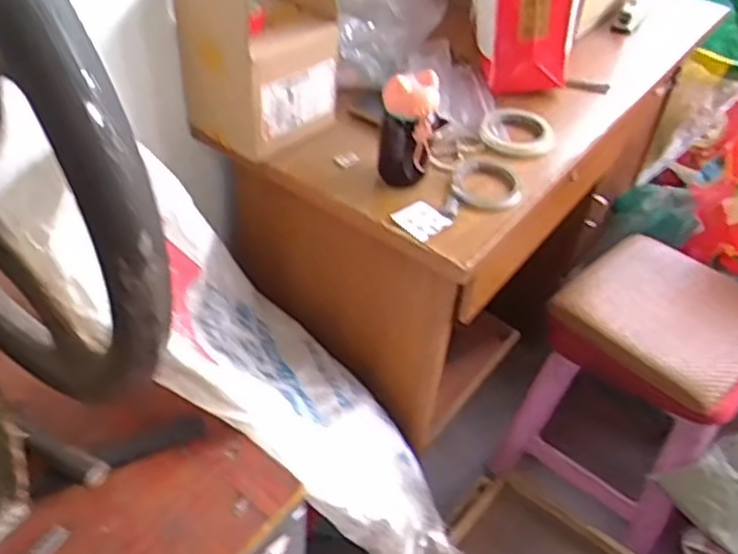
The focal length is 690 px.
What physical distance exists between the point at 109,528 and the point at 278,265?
628 mm

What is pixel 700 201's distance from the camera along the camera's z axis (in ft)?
5.054

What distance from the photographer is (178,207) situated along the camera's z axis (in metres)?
0.843

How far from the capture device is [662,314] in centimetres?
117.6

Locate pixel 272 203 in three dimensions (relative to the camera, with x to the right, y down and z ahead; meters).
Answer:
(-0.143, -0.108, 1.017)

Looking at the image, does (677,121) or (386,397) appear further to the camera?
(677,121)

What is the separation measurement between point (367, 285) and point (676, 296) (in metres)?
0.545

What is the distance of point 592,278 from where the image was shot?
1.182 meters

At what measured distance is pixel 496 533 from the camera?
45.54 inches

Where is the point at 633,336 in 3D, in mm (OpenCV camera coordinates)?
(428, 96, 1154)

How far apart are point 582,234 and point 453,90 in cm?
73.2

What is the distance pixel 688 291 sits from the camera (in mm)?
1206

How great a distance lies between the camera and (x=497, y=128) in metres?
1.017

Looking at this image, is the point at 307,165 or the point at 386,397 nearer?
the point at 307,165

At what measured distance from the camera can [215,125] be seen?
944 mm

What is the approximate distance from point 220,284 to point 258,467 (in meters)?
0.401

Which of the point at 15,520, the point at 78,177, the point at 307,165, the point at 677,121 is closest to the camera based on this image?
the point at 78,177

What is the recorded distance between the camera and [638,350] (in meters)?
1.113

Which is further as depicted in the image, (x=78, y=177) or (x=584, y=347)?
(x=584, y=347)

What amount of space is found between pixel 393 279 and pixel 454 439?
1.959 ft

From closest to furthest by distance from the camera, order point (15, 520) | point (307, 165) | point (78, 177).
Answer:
point (78, 177)
point (15, 520)
point (307, 165)

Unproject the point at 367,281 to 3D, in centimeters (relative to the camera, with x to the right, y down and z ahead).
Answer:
(-0.3, 0.6, 101.8)

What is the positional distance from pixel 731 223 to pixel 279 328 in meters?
0.923
